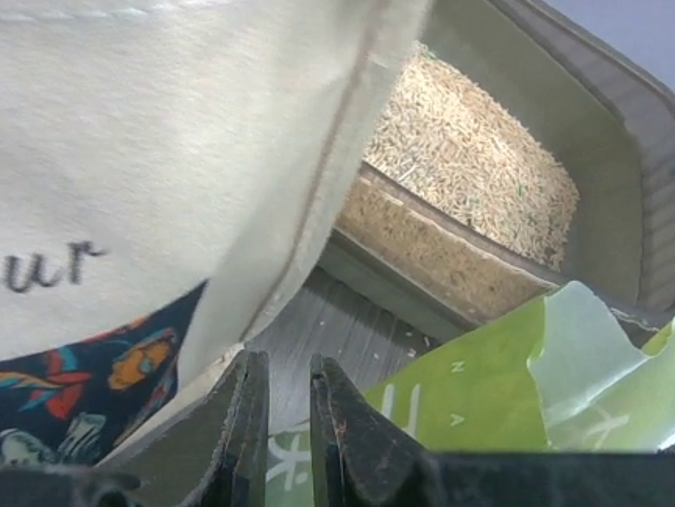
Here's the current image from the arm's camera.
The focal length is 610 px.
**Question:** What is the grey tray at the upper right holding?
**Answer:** Pale, tan-coloured pellets are in the grey tray.

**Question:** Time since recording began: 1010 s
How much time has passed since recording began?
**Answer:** 1010 s

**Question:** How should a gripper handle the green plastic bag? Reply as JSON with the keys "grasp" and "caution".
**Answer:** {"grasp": "pinch a loose fold of the plastic gently", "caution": "lift slowly so the thin plastic does not tear or spill anything inside"}

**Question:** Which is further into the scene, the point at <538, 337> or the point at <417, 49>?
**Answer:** The point at <417, 49>

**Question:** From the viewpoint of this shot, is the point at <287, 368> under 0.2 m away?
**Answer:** No

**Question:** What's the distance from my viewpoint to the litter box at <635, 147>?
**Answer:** 0.495 m

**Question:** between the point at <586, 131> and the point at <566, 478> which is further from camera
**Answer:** The point at <586, 131>

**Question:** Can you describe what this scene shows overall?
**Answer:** A cream fabric item with dark lettering and a colourful patterned patch fills the left side, while a grey tray of pale pellets sits at the upper right. A green plastic bag lies at the lower right, and dark gripper fingers reach in from the bottom edge.

